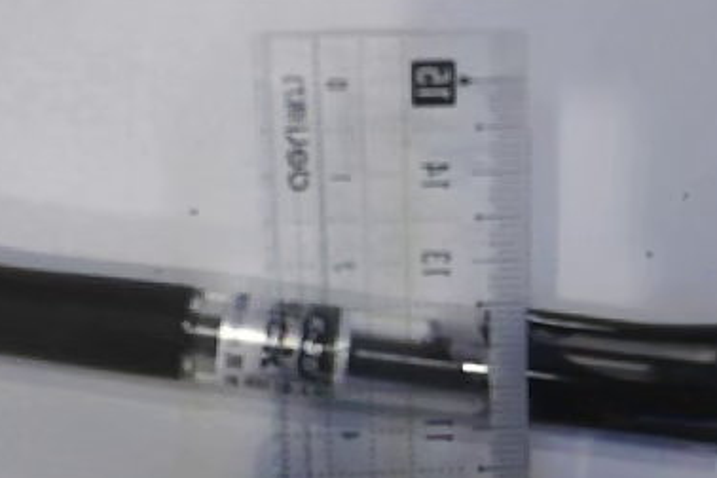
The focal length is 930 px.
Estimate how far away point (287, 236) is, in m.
0.113
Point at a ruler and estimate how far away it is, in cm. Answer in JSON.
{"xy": [393, 169], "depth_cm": 10.8}
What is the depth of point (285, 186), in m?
0.112
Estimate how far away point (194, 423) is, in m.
0.121
